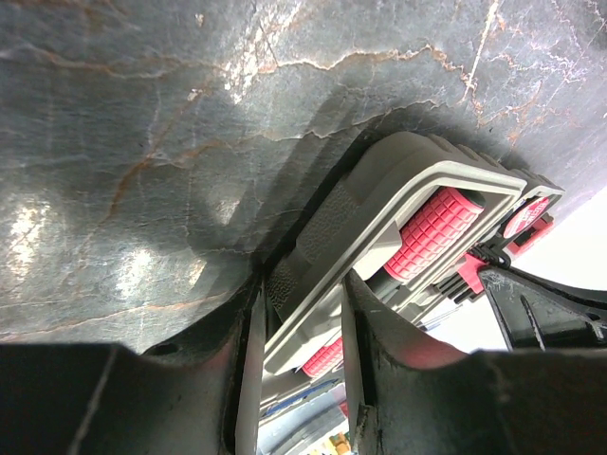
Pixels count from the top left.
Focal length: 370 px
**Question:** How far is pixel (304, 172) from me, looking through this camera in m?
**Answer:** about 0.12 metres

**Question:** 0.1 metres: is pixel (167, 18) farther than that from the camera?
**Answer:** nope

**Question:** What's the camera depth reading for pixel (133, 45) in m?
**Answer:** about 0.06 metres

